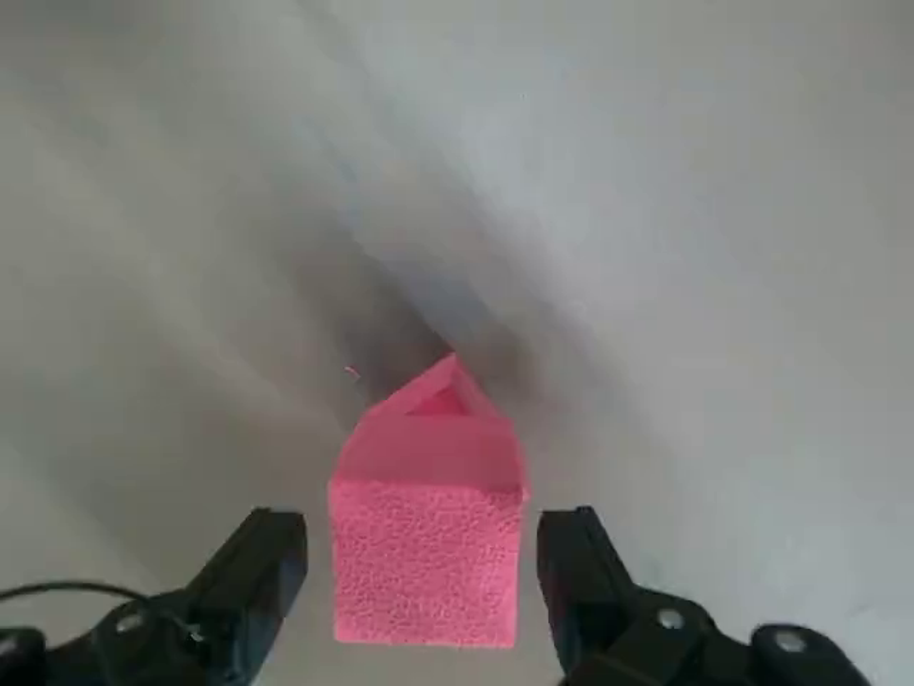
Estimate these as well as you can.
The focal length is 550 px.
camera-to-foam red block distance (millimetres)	174
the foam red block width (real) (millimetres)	59
